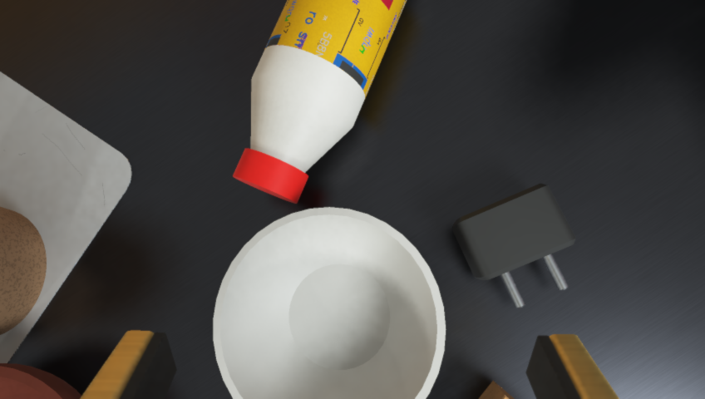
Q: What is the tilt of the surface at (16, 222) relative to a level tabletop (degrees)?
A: 82
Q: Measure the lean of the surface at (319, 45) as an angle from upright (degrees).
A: 75
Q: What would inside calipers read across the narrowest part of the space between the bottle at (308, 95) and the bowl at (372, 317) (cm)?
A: 0.8
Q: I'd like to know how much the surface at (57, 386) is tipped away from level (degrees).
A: 85
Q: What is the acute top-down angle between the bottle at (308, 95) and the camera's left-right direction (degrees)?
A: 67
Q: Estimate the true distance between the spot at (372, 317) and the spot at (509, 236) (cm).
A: 6.9
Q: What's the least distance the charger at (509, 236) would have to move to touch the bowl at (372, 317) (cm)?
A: 2.1
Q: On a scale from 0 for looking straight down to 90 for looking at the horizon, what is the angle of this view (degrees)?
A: 12
